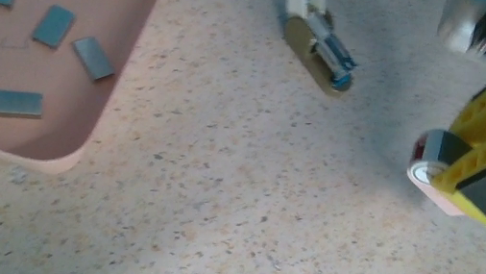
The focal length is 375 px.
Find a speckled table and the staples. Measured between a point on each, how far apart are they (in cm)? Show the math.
Speckled table: at (224, 233), depth ≈ 22.0 cm
Staples: at (13, 104), depth ≈ 19.2 cm
Gap across the image ≈ 13.0 cm
Depth gap = 22.0 − 19.2 = 2.8 cm
Straight-line distance = √(gap across the image² + depth gap²) = √(13.0² + 2.8²) = 13.3 cm
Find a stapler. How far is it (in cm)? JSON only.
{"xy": [319, 53], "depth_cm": 27.1}
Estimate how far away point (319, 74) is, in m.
0.273
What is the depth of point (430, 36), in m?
0.346
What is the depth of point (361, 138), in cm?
27.9
